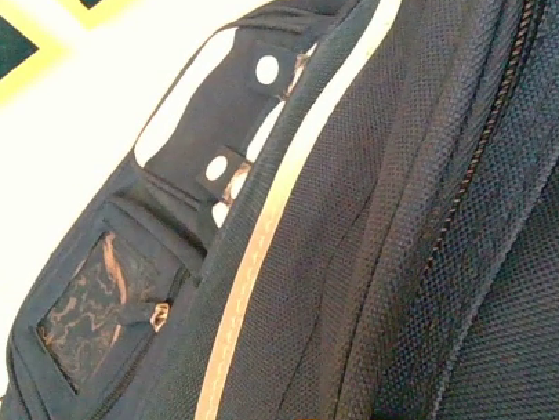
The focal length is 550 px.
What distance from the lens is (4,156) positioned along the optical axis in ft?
1.432

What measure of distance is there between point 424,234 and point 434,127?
1.6cm

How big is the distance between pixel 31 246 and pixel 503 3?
0.477 m

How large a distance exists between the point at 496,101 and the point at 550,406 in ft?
0.146

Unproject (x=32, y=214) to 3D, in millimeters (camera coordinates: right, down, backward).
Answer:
(-205, 5, -476)

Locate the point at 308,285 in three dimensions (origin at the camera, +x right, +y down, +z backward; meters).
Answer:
(0.006, 0.015, -0.108)

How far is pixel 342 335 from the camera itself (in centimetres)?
8.0

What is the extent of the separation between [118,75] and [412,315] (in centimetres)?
38.3

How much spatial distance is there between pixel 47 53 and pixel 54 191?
0.121 m

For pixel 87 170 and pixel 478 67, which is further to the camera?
pixel 87 170

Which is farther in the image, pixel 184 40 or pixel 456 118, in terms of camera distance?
pixel 184 40

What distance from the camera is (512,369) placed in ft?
0.240

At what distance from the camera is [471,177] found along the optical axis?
8.0cm

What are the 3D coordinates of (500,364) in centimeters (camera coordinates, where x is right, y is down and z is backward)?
(3.2, 2.2, -7.5)

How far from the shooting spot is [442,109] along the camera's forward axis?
81 mm

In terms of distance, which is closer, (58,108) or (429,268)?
(429,268)

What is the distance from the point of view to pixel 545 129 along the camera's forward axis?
0.081 m

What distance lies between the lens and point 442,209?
0.079 m

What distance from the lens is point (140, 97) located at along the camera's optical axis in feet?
1.431

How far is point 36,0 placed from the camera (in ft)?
1.213
